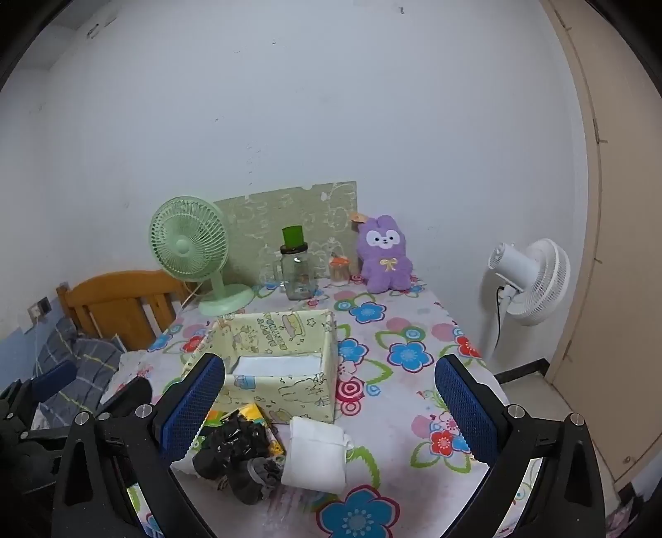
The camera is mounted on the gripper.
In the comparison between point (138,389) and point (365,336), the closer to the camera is point (138,389).
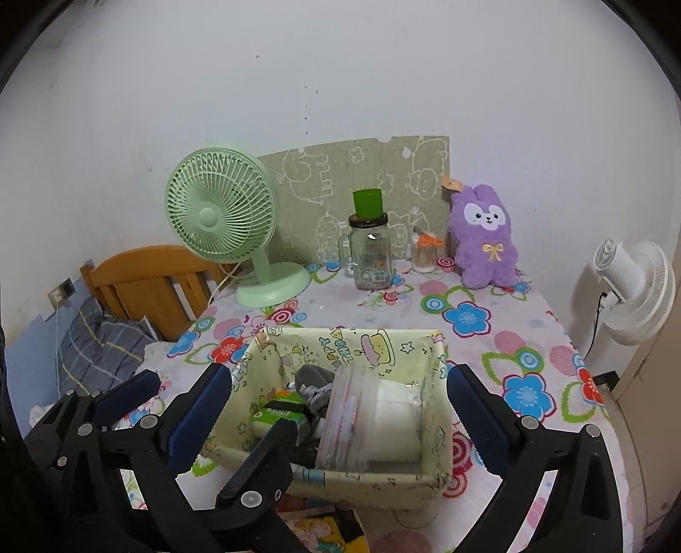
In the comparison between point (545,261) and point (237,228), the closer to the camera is point (237,228).
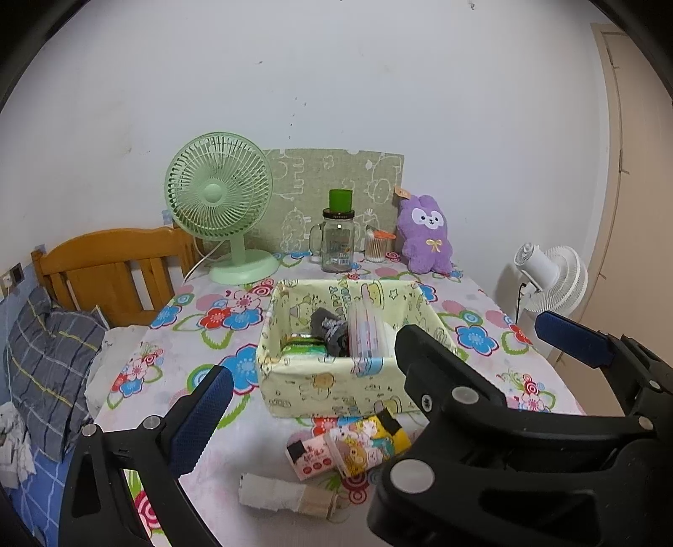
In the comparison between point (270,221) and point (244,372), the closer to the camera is point (244,372).
